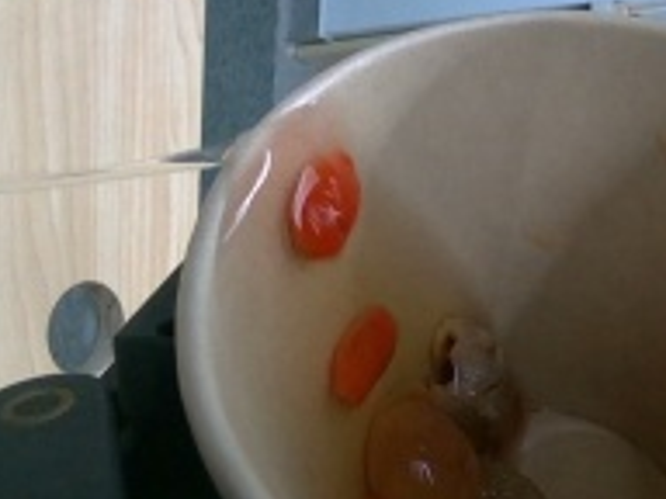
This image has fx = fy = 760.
The estimated depth of the cup at <622, 303> from the camera is 11.9 centimetres.
Between the spot at <400, 261> and the spot at <95, 441>, the one that comes first in depth is the spot at <95, 441>.
The spot at <12, 358> is at a depth of 39.1 centimetres.
In camera coordinates, the spot at <220, 81> has a depth of 146.5 centimetres.
The spot at <612, 164> sits 10.3 centimetres from the camera.
